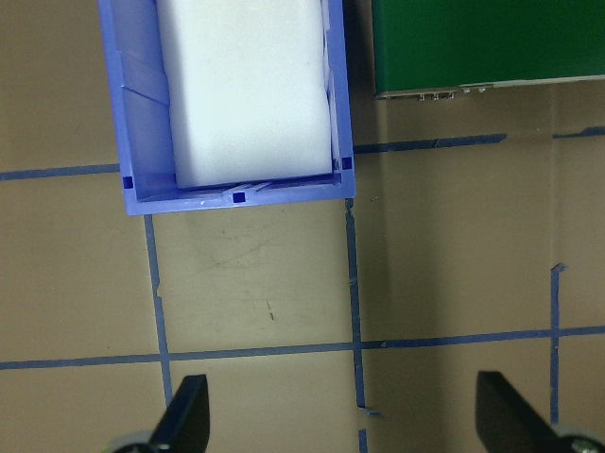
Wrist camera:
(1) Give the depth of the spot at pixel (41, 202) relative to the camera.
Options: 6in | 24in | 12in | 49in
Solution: 24in
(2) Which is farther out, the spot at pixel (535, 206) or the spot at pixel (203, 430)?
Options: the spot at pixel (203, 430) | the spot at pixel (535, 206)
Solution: the spot at pixel (535, 206)
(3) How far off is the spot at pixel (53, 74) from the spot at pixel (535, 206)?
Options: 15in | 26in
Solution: 26in
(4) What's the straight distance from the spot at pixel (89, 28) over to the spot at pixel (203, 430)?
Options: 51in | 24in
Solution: 24in
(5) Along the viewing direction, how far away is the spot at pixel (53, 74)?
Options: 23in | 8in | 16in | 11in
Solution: 23in
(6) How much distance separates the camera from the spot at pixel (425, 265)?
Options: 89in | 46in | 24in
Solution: 24in
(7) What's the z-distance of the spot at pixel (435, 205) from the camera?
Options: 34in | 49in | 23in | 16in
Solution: 23in
